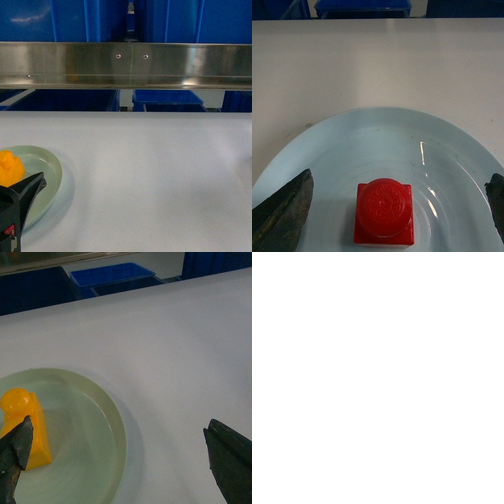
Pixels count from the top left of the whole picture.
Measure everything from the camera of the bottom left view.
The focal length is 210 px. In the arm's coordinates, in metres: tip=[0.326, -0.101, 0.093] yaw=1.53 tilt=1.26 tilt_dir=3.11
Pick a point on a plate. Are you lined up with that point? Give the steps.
Plate: at (89, 426)
Where the gripper would land, going straight down: (115, 490)
Error right in the picture ≈ -0.024 m
Error up in the picture ≈ 0.067 m
Picture right, in the arm's axes = (cos(yaw), sin(yaw)) = (cos(1.53), sin(1.53)) = (0.041, 0.999)
Picture up, in the arm's axes = (-sin(yaw), cos(yaw)) = (-0.999, 0.041)
Move = error right * picture right + error up * picture up = -0.024 * (0.041, 0.999) + 0.067 * (-0.999, 0.041) = (-0.068, -0.021) m
New position = tip + move = (0.326, -0.101) + (-0.068, -0.021) = (0.258, -0.122) m
Length of the move = sqrt((-0.068)^2 + (-0.021)^2) = 0.071 m
Lined up (within 0.02 m)? 0.071 >= 0.02, so no
